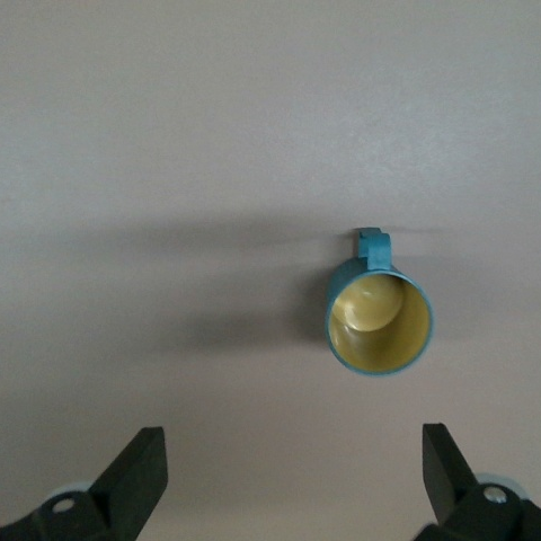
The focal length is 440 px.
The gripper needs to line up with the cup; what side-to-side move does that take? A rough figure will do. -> 65 mm right
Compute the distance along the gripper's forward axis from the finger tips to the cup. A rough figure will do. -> approximately 253 mm
